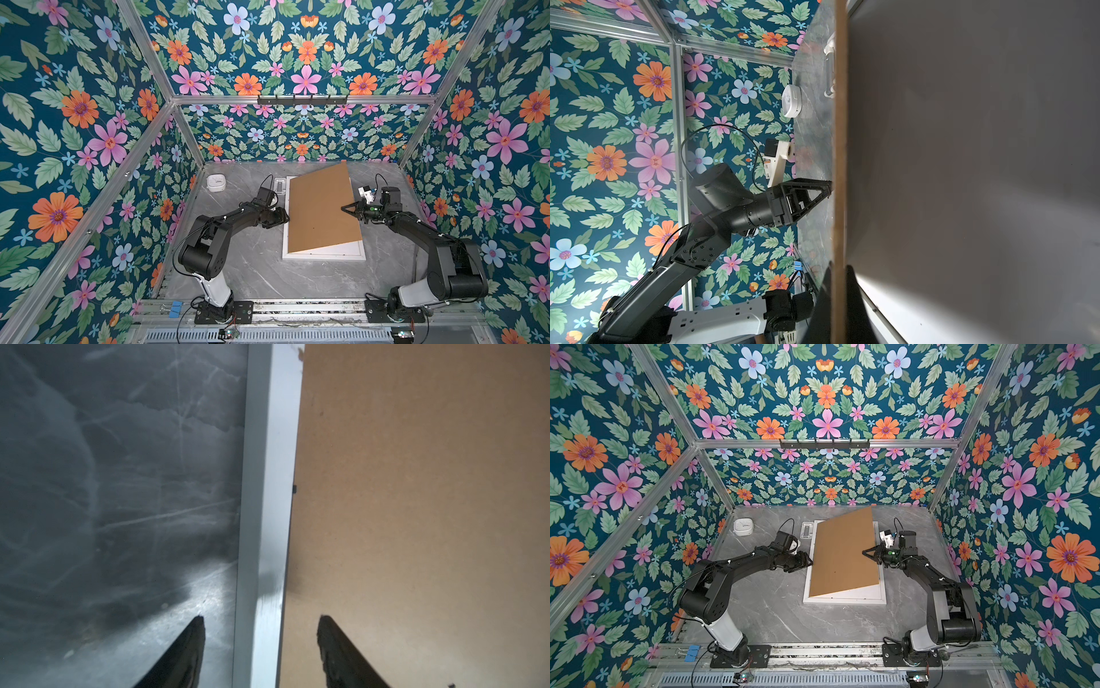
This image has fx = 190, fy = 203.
Q: to reach the board near 417,493 the gripper should move how much each direction in its frame
(Unit: cm)
A: right by 9.0, up by 5.0, forward by 4.3
